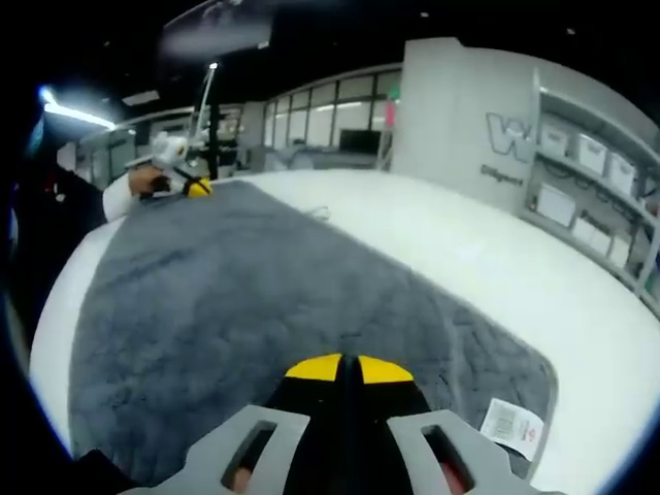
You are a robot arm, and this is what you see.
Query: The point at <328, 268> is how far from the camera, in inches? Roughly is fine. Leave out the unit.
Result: 7
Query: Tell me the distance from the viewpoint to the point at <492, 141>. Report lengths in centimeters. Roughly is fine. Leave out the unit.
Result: 171
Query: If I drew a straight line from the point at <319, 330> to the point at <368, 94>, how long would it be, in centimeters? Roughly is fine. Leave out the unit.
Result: 424
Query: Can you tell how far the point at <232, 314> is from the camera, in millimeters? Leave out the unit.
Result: 125
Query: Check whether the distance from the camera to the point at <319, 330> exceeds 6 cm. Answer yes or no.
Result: yes
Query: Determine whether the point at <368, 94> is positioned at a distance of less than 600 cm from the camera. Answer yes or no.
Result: yes
